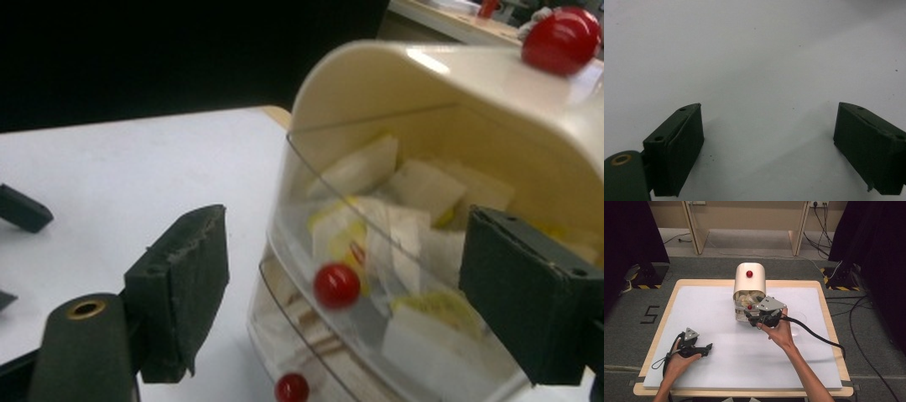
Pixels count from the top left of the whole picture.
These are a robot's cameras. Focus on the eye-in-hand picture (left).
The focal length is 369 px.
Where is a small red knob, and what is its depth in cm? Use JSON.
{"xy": [337, 284], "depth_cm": 15.4}
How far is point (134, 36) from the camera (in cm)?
80.8
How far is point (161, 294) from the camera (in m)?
0.065
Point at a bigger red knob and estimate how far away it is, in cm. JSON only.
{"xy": [564, 39], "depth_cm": 13.3}
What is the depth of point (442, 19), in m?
1.404
